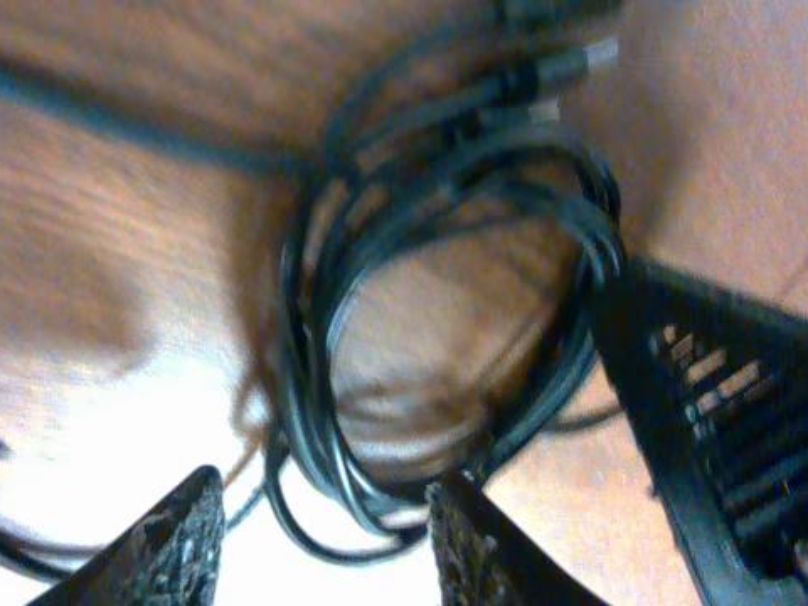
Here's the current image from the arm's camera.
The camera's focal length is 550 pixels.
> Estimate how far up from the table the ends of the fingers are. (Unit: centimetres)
3.6 centimeters.
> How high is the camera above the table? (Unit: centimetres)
9.9 centimeters.
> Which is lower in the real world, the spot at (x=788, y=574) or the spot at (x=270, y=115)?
The spot at (x=270, y=115).
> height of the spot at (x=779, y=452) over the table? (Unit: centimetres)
7.1 centimeters.
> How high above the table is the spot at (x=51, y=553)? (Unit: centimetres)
0.0 centimeters.
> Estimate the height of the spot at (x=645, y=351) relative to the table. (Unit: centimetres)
4.4 centimeters.
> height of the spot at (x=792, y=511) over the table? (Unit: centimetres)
7.6 centimeters.
